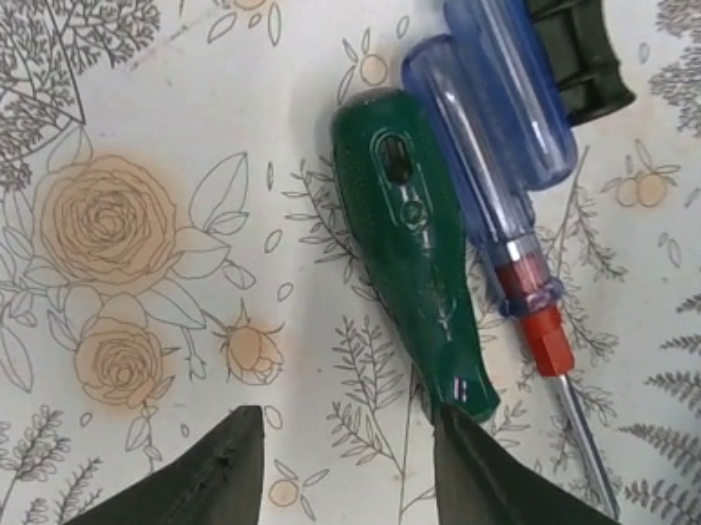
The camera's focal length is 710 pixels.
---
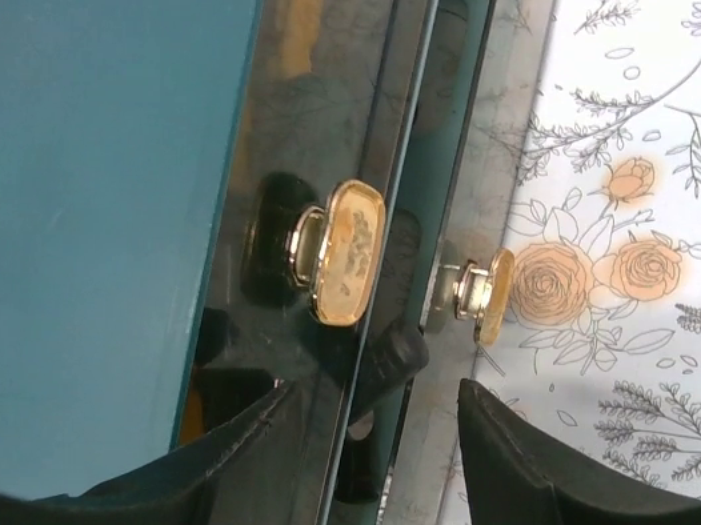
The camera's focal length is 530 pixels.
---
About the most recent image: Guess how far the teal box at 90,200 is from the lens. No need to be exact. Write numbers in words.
one hundred thirty-nine millimetres
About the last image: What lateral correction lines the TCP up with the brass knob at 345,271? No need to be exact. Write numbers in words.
left nine millimetres
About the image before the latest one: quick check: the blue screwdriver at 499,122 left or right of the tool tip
right
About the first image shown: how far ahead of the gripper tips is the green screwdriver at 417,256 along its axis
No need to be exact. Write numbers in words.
fifty-five millimetres
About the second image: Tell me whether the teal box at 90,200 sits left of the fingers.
yes
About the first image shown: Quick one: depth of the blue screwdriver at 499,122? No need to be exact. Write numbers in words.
one hundred ninety-five millimetres
